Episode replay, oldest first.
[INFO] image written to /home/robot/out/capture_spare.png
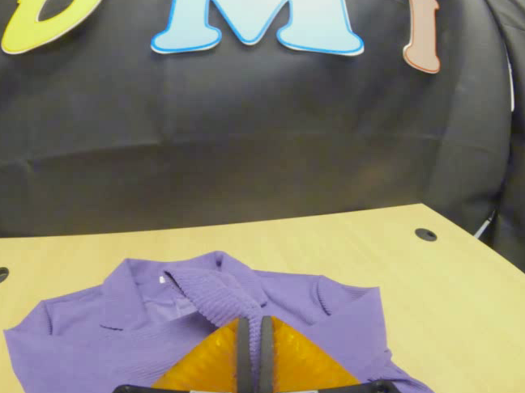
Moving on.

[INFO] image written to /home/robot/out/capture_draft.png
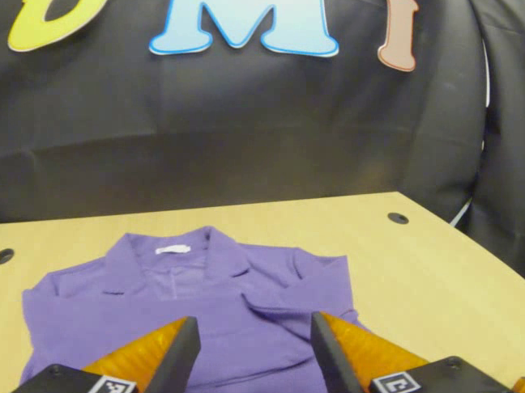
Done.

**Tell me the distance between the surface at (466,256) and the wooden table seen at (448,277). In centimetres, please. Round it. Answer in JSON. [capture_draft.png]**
{"value_cm": 11}

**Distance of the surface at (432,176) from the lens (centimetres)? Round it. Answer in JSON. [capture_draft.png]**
{"value_cm": 68}

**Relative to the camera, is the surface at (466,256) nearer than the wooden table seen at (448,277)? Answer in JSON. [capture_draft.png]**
{"value": false}

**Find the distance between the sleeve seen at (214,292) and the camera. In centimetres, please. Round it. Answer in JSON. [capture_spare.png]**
{"value_cm": 17}

